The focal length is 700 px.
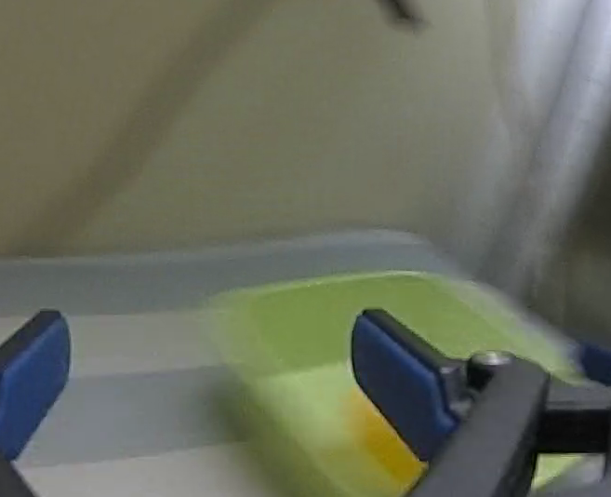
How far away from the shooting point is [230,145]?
19.94 inches

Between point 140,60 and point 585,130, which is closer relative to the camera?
point 140,60

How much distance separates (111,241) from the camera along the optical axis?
1.611 ft

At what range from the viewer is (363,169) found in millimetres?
603

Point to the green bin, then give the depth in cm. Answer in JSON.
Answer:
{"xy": [279, 334], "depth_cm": 39.6}

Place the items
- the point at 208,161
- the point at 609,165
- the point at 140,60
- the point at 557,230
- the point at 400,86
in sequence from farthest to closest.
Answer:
the point at 557,230 > the point at 609,165 > the point at 400,86 > the point at 208,161 > the point at 140,60

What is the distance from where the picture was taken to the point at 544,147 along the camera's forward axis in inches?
26.31

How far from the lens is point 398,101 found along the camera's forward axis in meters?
0.58

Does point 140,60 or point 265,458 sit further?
point 140,60

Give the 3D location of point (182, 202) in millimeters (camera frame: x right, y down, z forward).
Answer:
(-91, -34, 510)

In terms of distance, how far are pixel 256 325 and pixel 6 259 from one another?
0.19 meters

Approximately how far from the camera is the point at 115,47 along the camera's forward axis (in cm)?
41.4

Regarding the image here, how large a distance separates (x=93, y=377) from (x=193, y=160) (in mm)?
193

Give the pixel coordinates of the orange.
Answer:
[377, 441]

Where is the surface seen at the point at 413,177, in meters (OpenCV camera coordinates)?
(0.102, -0.065, 0.647)

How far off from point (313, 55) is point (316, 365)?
0.23m

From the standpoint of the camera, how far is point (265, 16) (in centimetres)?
46.4

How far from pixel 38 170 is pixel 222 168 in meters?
0.14

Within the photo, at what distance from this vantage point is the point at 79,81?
0.41 metres
